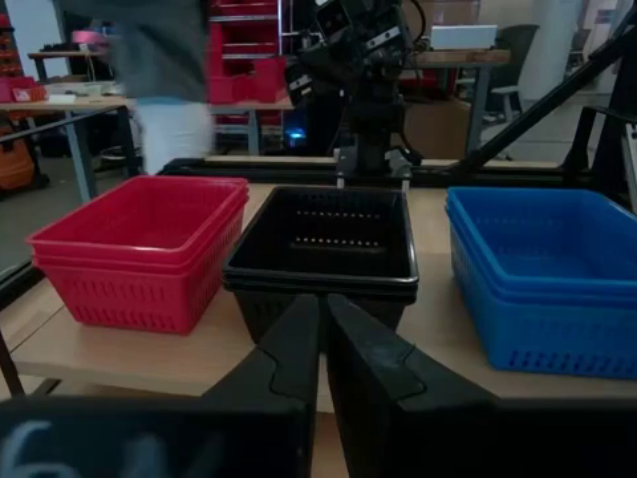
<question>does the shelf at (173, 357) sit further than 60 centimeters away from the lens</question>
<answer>nope</answer>
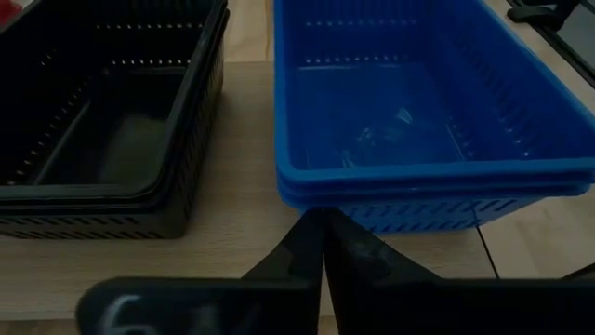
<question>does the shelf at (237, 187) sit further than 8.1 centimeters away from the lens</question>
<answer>yep</answer>
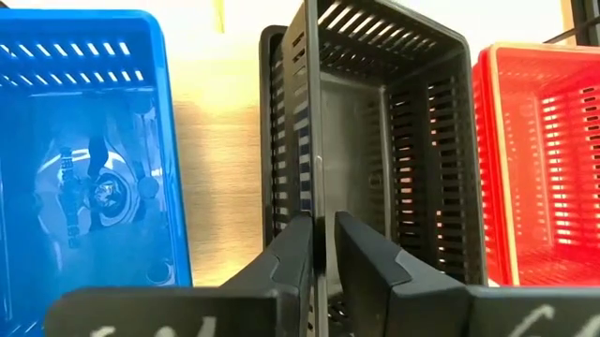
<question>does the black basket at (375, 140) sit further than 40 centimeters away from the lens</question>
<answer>nope</answer>
